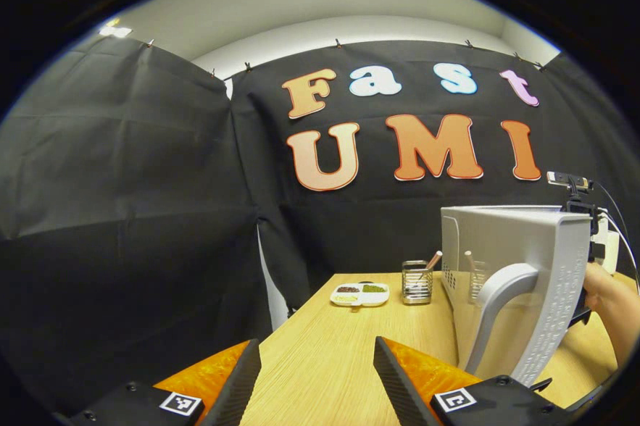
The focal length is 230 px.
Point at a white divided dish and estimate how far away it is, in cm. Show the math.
Location: (359, 294)
Opposite edges: (331, 294), (389, 294)
Apparent size = 389 − 331 = 58 px
Real size ≈ 16.9 cm
Distance from the camera = focal length × real size / apparent size = 230 × 16.9 / 58 = 67.0 cm
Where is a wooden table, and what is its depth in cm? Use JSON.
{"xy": [318, 386], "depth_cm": 27.9}
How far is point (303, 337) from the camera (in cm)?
44.3
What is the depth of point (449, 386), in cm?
7.1
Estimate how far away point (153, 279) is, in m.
0.570
